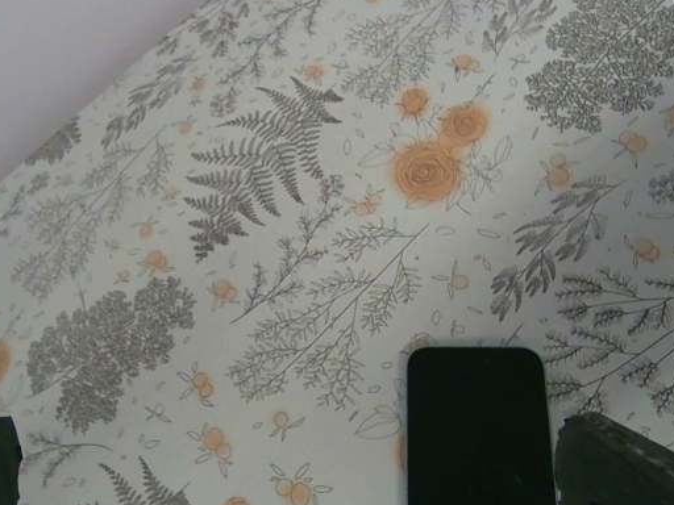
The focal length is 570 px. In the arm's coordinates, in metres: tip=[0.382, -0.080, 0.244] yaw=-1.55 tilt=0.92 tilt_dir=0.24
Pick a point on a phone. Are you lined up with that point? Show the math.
Phone: at (482, 499)
Spot straight below the gripper: (412, 494)
Gap right in the picture ≈ 0.034 m
Gap up in the picture ≈ -0.003 m
Picture right, in the arm's axes = (cos(yaw), sin(yaw)) = (cos(-1.55), sin(-1.55)) = (0.021, -1.000)
Picture up, in the arm's axes = (-sin(yaw), cos(yaw)) = (1.000, 0.021)
Move = gap right × picture right + gap up × picture up = 0.034 × (0.021, -1.000) + (-0.003) × (1.000, 0.021) = (-0.002, -0.034) m
Goal = tip + move = (0.382, -0.080) + (-0.002, -0.034) = (0.380, -0.114) m
Length of the move = √((-0.002)² + (-0.034)²) = 0.034 m
Lined up (within 0.02 m)? 0.034 ≥ 0.02, so no
